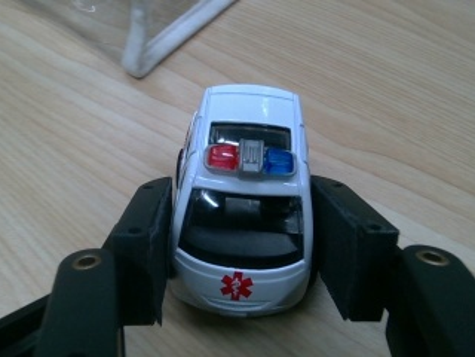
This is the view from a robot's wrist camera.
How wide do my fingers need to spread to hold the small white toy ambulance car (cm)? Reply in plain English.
Somewhere near 3.3cm.
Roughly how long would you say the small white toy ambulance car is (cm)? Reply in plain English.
Maybe 6.0cm.
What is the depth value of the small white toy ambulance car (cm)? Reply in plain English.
That's 7.6cm.
